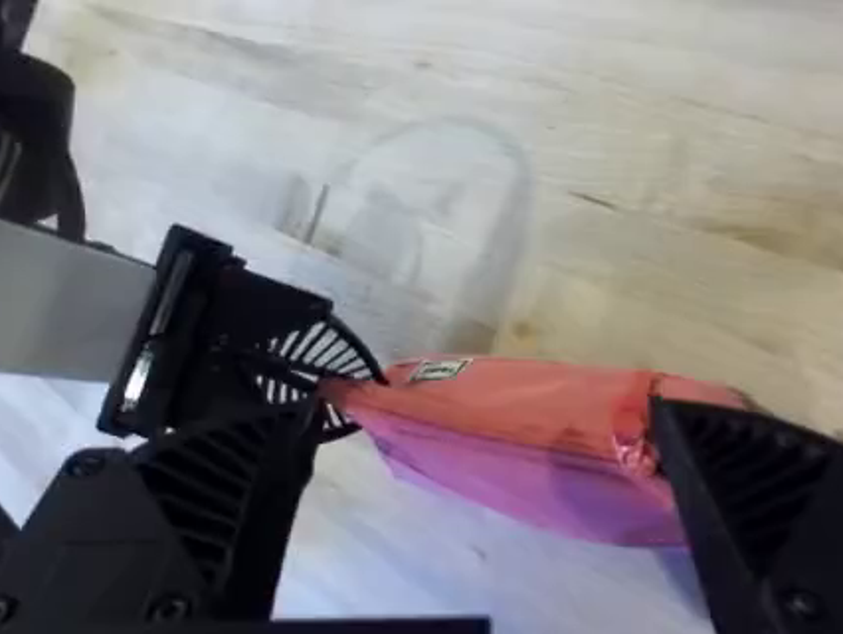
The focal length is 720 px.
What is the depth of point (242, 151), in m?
0.597
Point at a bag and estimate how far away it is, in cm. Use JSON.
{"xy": [519, 432], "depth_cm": 30.5}
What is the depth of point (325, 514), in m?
0.486
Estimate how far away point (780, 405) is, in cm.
34.0
